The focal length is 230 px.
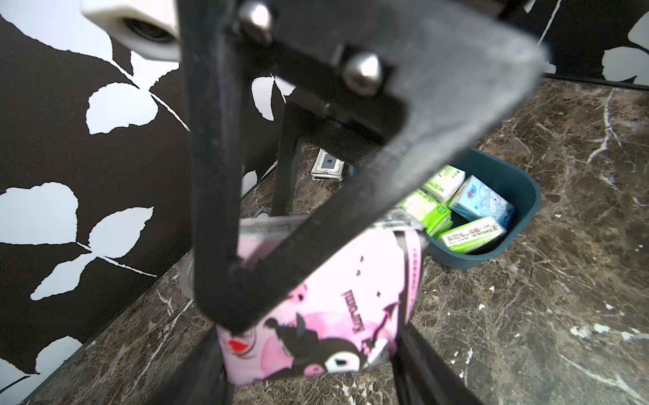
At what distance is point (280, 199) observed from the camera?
11.8cm

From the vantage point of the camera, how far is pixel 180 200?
1.491 feet

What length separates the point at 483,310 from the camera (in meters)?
0.290

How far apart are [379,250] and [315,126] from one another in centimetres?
6.9

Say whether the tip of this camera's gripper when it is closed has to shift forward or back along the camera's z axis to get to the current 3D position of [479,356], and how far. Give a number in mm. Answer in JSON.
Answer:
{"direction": "forward", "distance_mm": 171}

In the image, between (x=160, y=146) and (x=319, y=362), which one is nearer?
(x=319, y=362)

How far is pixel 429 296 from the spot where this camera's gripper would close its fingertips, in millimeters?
279

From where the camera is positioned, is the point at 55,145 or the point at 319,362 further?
the point at 55,145

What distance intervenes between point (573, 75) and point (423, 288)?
0.623 meters

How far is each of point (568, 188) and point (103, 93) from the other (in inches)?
27.35

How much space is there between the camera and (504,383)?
9.79 inches

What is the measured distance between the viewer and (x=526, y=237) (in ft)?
1.066

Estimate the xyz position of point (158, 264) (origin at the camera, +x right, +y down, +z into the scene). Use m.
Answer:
(-0.335, 0.134, 0.476)

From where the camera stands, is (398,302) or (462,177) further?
(462,177)

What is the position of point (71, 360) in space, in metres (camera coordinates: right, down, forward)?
(-0.432, 0.271, 0.397)

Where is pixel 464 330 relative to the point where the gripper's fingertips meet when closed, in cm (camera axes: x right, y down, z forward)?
(18.1, 10.7, 18.8)

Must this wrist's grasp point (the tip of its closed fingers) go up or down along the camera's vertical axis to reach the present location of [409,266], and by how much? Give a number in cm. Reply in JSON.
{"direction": "up", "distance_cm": 3.0}

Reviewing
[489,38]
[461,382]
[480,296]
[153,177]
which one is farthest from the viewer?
[153,177]

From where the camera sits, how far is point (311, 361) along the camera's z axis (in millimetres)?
75

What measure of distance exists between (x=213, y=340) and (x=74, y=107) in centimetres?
40.1

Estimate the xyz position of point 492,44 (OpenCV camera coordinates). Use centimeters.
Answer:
(2.9, -2.4, 3.8)

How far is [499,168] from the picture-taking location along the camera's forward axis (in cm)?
33.4

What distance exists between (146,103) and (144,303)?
33.7 centimetres

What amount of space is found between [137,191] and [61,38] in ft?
0.689

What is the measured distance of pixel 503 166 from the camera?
328 mm

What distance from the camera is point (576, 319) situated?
0.863ft

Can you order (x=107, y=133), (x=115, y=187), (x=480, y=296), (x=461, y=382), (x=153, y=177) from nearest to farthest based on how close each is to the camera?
(x=461, y=382) → (x=480, y=296) → (x=107, y=133) → (x=115, y=187) → (x=153, y=177)
